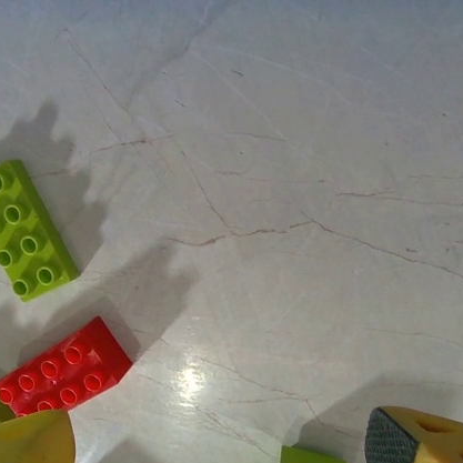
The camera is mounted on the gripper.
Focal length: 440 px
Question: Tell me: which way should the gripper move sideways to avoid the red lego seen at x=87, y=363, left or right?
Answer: right

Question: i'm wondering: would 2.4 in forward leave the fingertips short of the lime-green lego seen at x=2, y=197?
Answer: yes

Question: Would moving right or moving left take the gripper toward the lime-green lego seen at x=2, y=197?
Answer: left

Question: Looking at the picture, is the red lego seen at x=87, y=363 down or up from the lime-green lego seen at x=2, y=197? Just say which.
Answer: down

